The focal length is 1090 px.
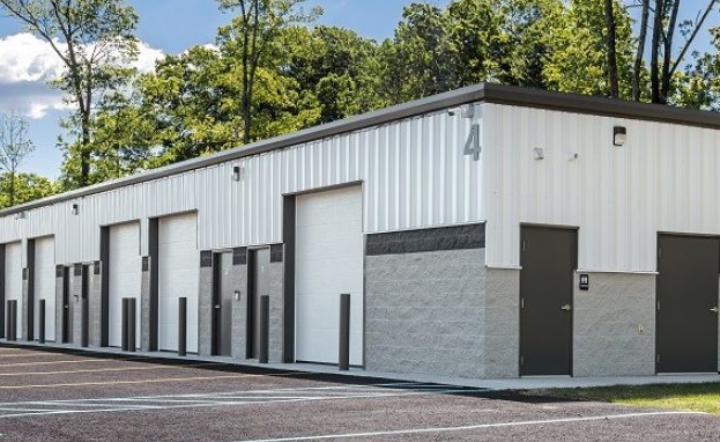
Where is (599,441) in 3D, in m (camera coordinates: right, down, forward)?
(2.12, 1.95, 9.67)

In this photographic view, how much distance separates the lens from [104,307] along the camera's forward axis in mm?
31467

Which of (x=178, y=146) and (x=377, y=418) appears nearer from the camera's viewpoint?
(x=377, y=418)

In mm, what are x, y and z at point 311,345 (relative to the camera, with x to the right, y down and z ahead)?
(-1000, 2553, 22315)

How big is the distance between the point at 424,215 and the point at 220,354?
8638 millimetres

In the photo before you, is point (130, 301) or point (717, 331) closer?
point (717, 331)

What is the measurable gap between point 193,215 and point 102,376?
9.29 m

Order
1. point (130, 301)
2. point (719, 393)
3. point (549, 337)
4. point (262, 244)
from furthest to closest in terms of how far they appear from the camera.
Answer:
point (130, 301) > point (262, 244) > point (549, 337) > point (719, 393)

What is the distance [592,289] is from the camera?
18512mm

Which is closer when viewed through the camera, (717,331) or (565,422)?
(565,422)

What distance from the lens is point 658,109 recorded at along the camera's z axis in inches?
755

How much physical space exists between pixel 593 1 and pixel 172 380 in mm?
29600

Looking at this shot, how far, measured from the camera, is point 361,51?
222 feet

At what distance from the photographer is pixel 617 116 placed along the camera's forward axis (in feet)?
61.5

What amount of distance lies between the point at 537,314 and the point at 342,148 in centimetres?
537

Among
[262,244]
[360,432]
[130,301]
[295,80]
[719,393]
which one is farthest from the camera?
[295,80]

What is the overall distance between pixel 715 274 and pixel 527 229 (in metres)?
4.35

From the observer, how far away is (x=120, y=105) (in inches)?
2255

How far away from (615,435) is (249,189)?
15.3 metres

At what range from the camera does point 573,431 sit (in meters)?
10.5

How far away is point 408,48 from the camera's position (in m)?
57.1

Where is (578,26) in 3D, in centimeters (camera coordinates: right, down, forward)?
(904, -807, 4529)

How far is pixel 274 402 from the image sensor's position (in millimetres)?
13281
